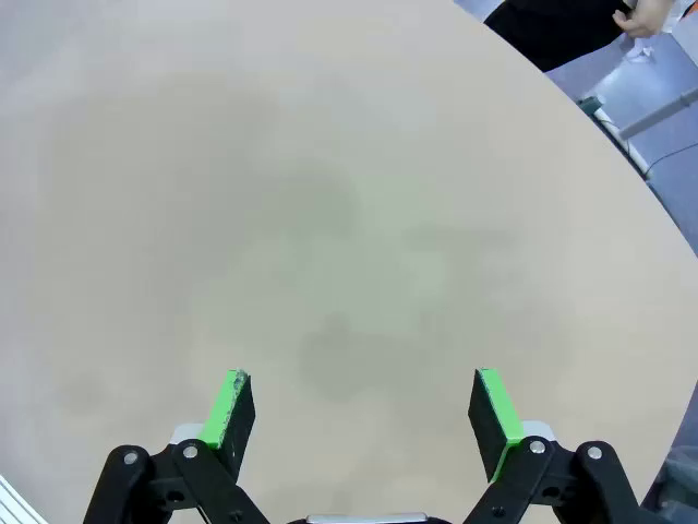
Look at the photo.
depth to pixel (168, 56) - 255 mm
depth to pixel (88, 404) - 220 mm
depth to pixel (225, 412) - 111 mm
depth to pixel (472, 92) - 292 mm
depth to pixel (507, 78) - 301 mm
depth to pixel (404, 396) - 256 mm
